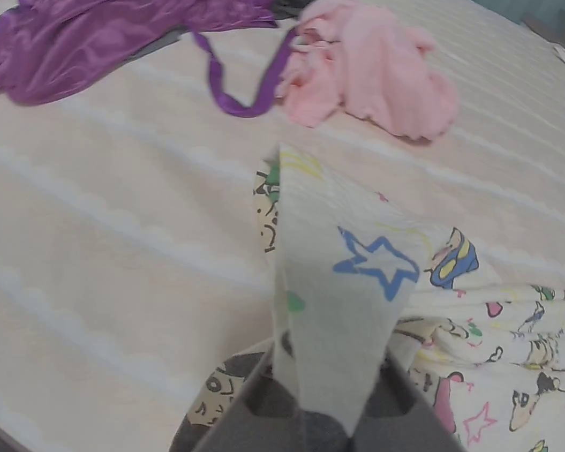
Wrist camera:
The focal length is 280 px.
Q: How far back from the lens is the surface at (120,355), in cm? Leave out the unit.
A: 15.6
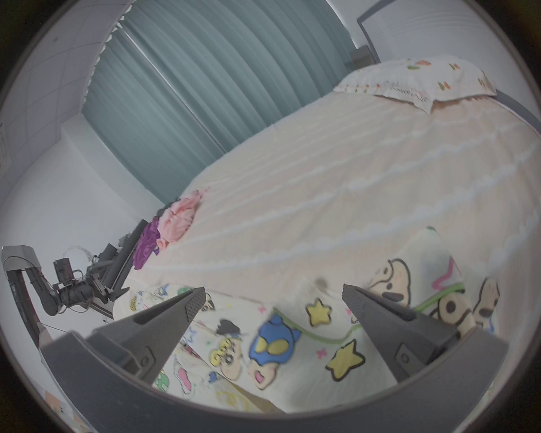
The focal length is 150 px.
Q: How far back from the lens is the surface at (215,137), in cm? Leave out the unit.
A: 144.1
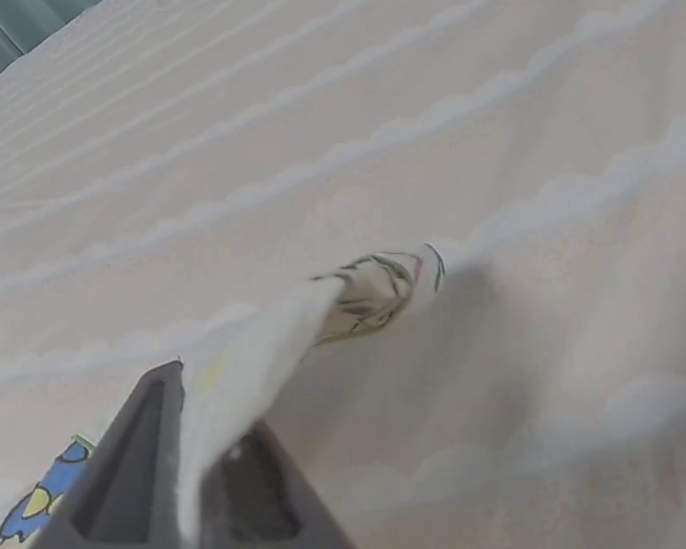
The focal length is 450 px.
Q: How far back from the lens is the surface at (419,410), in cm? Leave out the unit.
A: 15.8
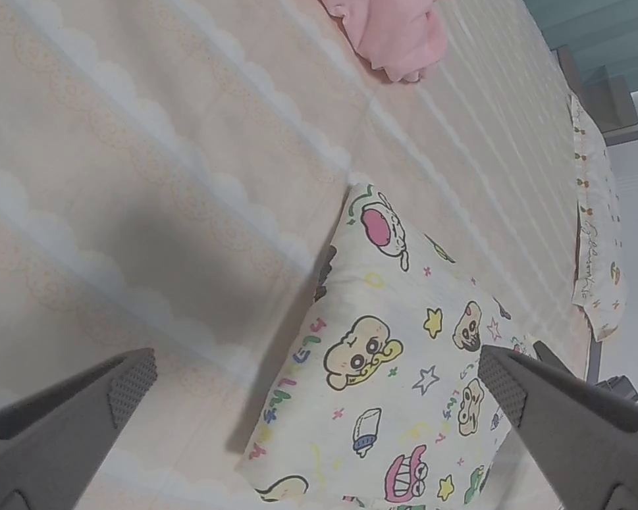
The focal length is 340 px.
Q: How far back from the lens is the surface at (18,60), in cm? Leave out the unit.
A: 11.3
